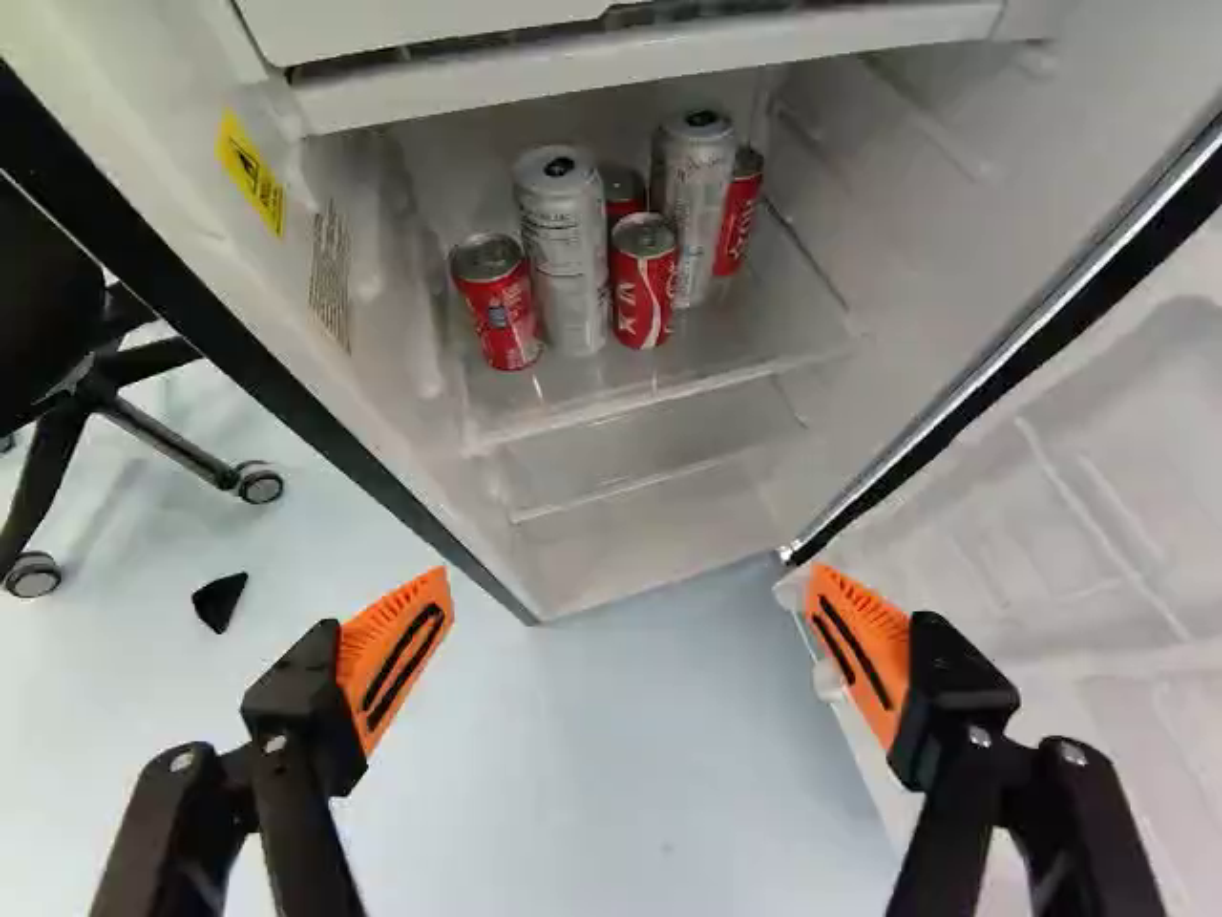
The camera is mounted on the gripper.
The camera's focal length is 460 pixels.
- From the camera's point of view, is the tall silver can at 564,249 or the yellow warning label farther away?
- My answer is the tall silver can.
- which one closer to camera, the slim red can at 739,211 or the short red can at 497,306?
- Going with the short red can.
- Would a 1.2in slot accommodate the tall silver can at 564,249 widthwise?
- No
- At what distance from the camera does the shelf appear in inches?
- 16.2in, roughly.
